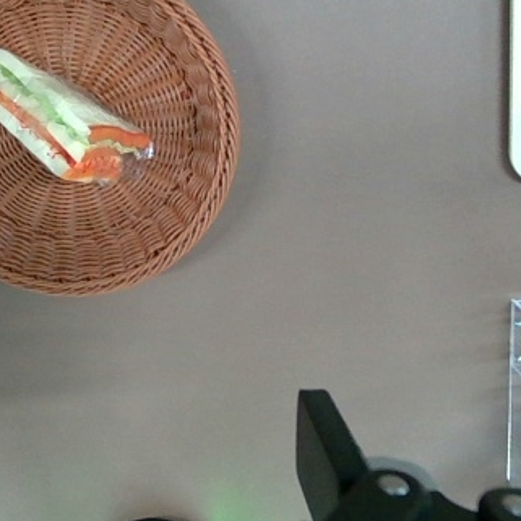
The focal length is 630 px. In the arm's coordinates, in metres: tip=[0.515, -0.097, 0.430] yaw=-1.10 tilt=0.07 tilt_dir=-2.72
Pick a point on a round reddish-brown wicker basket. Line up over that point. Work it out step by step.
Round reddish-brown wicker basket: pixel (164, 219)
Where the gripper would land: (187, 138)
Offset right in the picture: about -0.022 m
Offset up in the picture: about -0.073 m
Picture right, in the arm's axes = (cos(yaw), sin(yaw)) = (cos(-1.10), sin(-1.10)) = (0.454, -0.891)
Picture up, in the arm's axes = (-sin(yaw), cos(yaw)) = (0.891, 0.454)
Move = offset right * picture right + offset up * picture up = -0.022 * (0.454, -0.891) + (-0.073) * (0.891, 0.454) = (-0.075, -0.014) m
New position = tip + move = (0.515, -0.097) + (-0.075, -0.014) = (0.440, -0.111) m
Length of the move = sqrt((-0.075)^2 + (-0.014)^2) = 0.076 m
Lined up to begin with (within 0.02 m)? 0.076 >= 0.02, so no
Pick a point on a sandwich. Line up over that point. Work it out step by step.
Sandwich: pixel (62, 117)
Where the gripper would land: (187, 138)
Offset right in the picture: about -0.092 m
Offset up in the picture: about 0.031 m
Picture right, in the arm's axes = (cos(yaw), sin(yaw)) = (cos(-1.10), sin(-1.10)) = (0.454, -0.891)
Picture up, in the arm's axes = (-sin(yaw), cos(yaw)) = (0.891, 0.454)
Move = offset right * picture right + offset up * picture up = -0.092 * (0.454, -0.891) + 0.031 * (0.891, 0.454) = (-0.014, 0.096) m
New position = tip + move = (0.515, -0.097) + (-0.014, 0.096) = (0.501, -0.001) m
Length of the move = sqrt((-0.014)^2 + 0.096^2) = 0.097 m
Lined up to begin with (within 0.02 m)? 0.097 >= 0.02, so no
